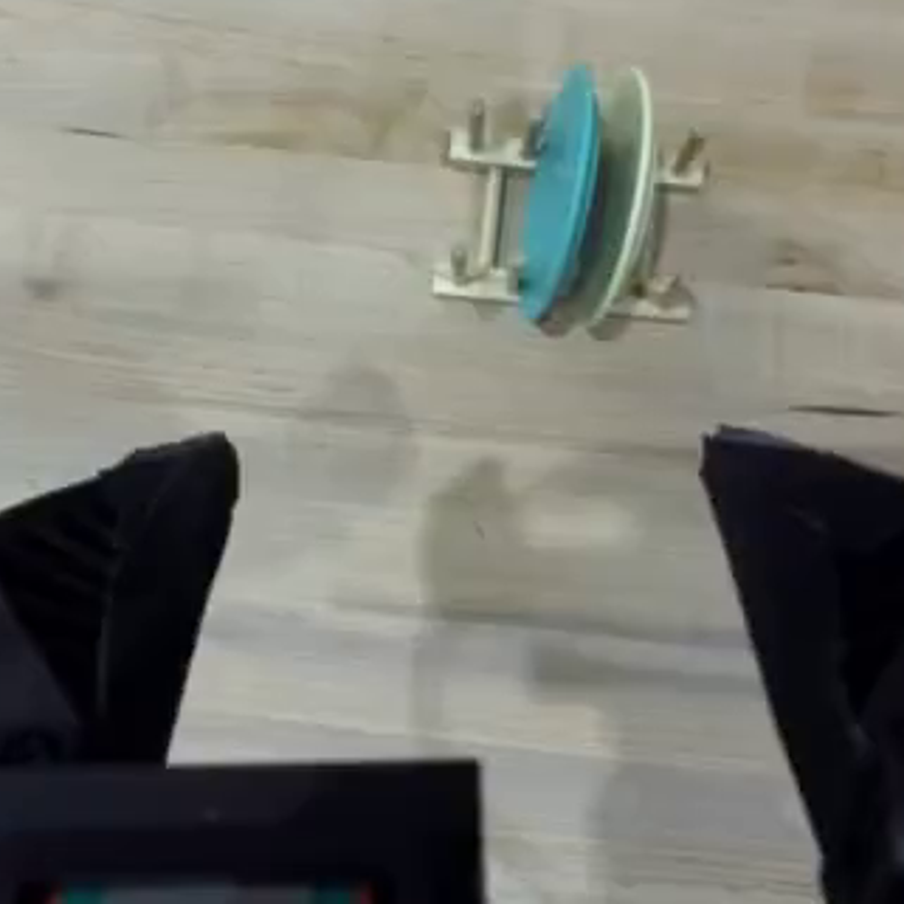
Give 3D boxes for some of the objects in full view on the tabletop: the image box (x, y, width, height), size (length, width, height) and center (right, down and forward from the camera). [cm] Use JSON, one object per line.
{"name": "light blue plate", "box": [518, 65, 82, 259], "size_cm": [10.8, 2.4, 11.7], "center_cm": [4.6, -11.0, 45.6]}

